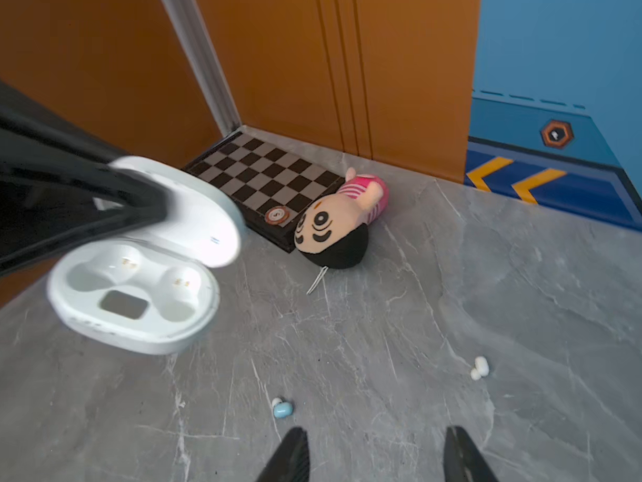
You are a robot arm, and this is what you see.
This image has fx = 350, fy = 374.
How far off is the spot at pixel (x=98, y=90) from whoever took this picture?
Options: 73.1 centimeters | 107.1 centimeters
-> 73.1 centimeters
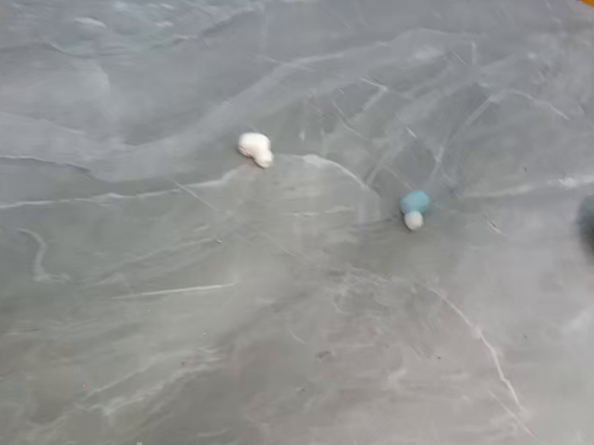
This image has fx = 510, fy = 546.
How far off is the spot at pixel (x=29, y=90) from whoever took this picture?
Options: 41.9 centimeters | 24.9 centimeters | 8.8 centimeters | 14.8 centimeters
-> 41.9 centimeters
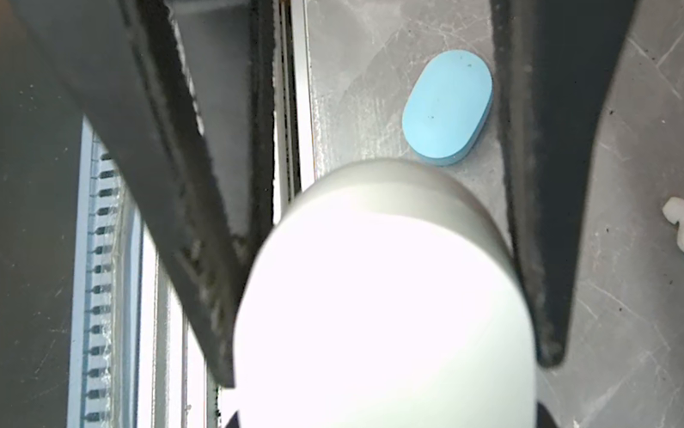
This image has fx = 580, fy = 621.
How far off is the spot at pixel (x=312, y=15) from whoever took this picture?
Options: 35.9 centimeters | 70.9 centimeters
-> 35.9 centimeters
